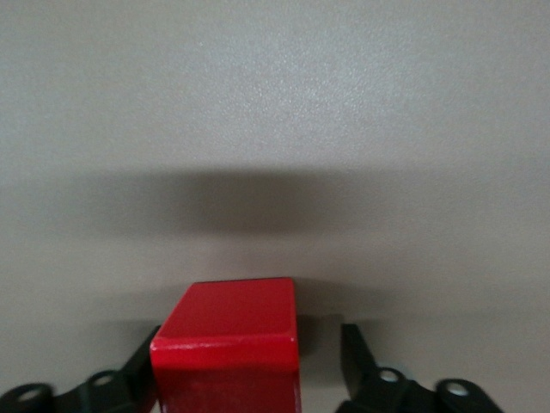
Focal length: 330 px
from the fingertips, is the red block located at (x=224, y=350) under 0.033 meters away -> No.
